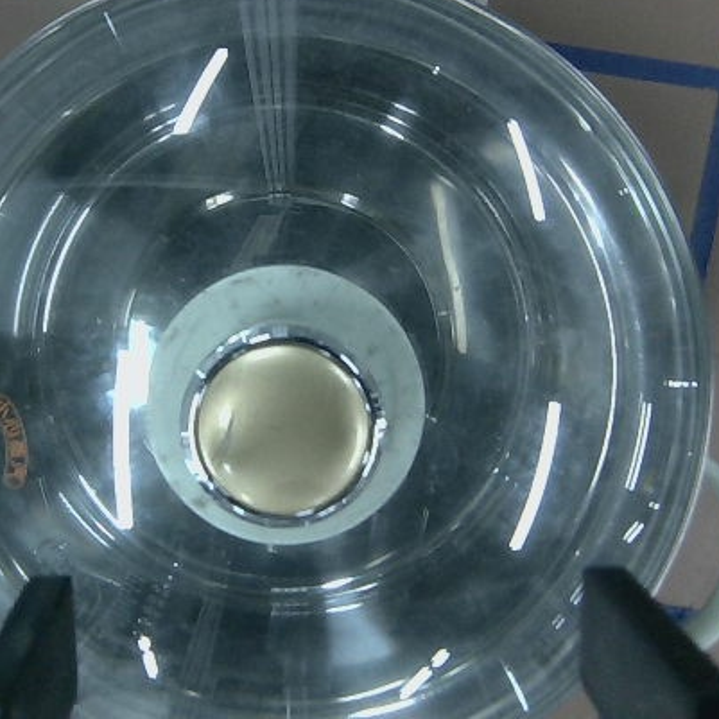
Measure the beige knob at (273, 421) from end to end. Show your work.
Physical span: about 3.8 cm
Edge pixels: (215, 371), (349, 487)
Span in the image = sqrt((349 - 215)^2 + (487 - 371)^2) = 177 px
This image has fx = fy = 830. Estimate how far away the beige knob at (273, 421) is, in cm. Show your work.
Depth = focal length * physical span / span in the image = 830 * 3.8 / 177 = 17.8 cm
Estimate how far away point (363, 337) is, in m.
0.196
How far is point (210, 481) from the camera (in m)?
0.182
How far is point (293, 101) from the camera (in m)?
0.274
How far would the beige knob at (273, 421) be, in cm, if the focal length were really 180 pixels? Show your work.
Depth = focal length * physical span / span in the image = 180 * 3.8 / 177 = 3.9 cm
